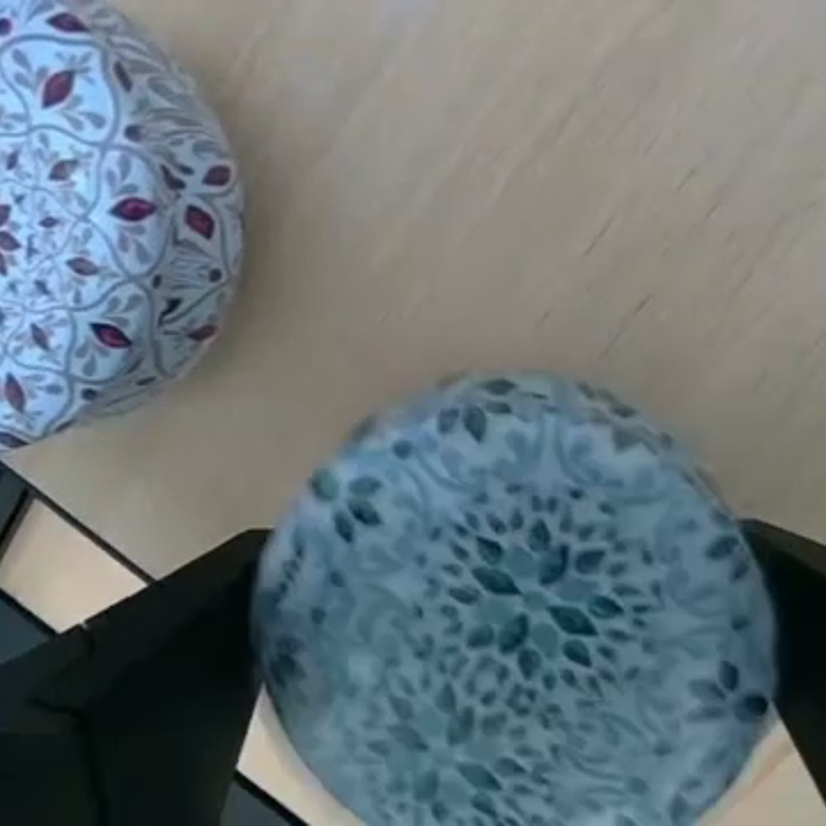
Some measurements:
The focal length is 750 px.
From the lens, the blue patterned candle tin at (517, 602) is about 72 mm away.
